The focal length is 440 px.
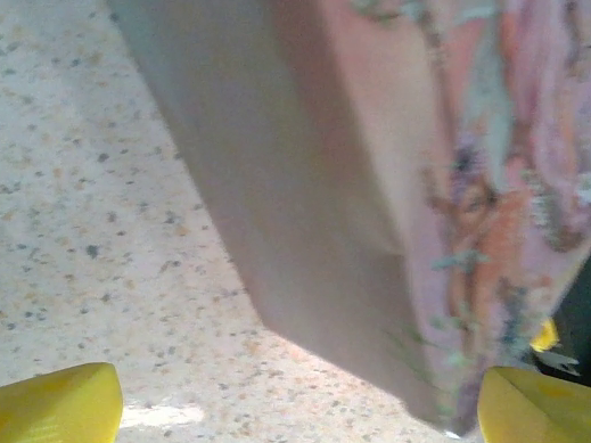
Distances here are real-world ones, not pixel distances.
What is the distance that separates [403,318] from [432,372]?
1.8 cm

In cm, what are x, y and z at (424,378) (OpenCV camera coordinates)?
(3.3, 4.0, 11.3)

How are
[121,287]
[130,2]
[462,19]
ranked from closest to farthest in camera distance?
[462,19] → [130,2] → [121,287]

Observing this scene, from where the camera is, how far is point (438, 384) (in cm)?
11.2

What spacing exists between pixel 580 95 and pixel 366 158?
0.11 meters

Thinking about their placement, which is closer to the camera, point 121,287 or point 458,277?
point 458,277

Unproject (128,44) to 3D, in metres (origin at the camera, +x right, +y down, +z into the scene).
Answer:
(-0.051, -0.054, 0.135)

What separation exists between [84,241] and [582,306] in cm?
21.9

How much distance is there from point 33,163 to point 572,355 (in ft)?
0.78

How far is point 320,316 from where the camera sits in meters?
0.14

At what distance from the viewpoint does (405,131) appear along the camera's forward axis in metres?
0.09

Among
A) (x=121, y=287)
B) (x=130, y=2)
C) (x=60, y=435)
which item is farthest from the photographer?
(x=121, y=287)

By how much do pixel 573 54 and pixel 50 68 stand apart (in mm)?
158

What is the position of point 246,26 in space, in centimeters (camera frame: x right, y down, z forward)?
(-1.0, -3.9, 8.9)

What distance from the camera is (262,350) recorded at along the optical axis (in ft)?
0.61

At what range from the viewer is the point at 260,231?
0.450 ft

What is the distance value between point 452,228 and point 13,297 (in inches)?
4.74

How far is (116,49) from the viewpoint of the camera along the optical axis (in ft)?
0.44

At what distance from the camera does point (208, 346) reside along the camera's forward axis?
16.8 centimetres

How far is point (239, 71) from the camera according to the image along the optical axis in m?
0.10

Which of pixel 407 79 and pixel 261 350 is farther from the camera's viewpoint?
pixel 261 350

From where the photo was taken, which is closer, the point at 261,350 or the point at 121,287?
the point at 121,287

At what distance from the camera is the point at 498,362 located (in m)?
0.13
